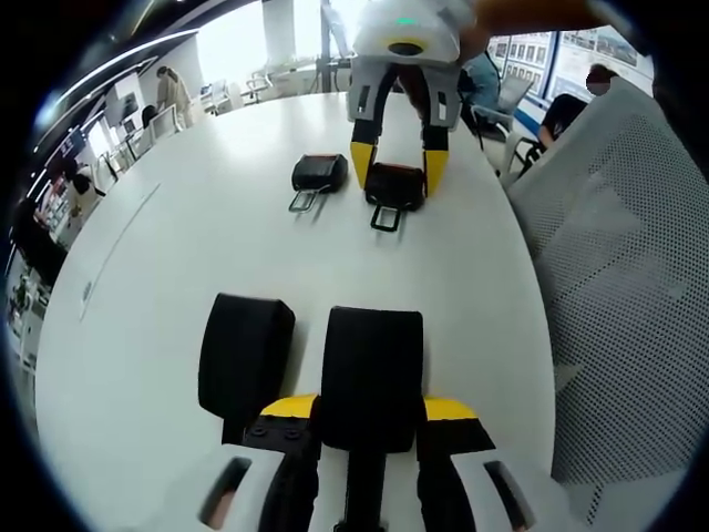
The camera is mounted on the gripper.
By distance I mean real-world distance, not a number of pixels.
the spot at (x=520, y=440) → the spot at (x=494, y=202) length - 21 cm
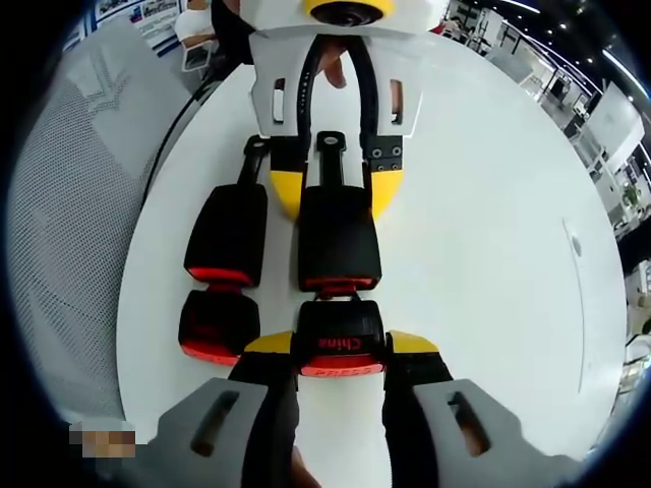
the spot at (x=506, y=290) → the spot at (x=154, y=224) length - 34 cm
